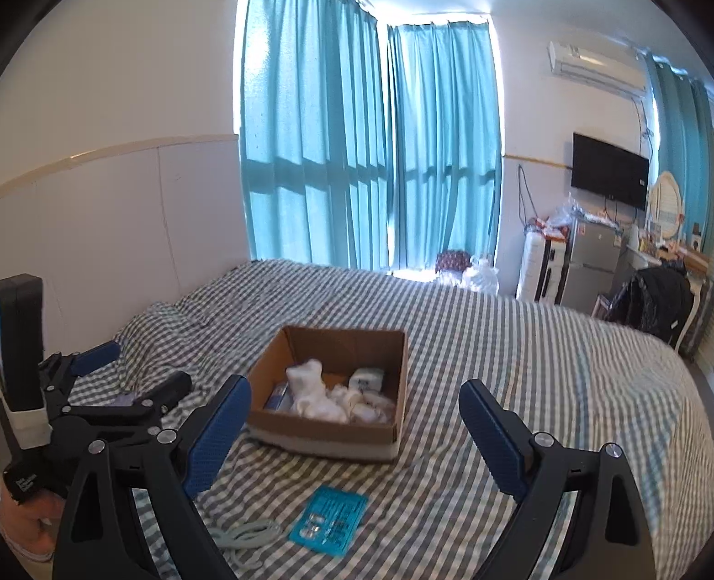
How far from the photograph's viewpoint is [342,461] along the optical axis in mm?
349

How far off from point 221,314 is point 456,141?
7.234 feet

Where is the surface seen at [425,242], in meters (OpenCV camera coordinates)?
(0.615, -0.427, 2.463)

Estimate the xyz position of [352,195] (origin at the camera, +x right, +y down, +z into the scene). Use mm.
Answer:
(-29, -602, 1722)

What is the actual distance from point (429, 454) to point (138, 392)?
55.4cm

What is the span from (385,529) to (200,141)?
3.491ft

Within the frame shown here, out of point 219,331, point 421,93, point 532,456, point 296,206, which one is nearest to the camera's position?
point 532,456

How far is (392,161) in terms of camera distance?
2216mm

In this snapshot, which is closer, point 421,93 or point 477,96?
point 477,96

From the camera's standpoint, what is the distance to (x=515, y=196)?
187.3 cm

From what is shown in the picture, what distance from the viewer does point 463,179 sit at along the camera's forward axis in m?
2.124

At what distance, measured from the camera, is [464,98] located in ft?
5.941

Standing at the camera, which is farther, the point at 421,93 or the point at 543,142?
the point at 421,93

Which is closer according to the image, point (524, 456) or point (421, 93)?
point (524, 456)

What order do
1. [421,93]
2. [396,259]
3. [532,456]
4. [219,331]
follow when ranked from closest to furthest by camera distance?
[532,456] < [219,331] < [421,93] < [396,259]

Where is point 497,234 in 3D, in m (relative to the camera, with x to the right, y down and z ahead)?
(1.142, -0.465, 2.069)

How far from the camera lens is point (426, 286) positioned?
737 millimetres

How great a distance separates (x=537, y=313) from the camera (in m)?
0.575

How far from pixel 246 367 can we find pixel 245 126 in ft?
3.074

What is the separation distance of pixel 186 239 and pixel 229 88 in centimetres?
58.0

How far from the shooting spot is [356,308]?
0.695 m

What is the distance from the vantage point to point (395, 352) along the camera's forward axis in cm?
46.3

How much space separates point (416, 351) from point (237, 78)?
112.9 cm
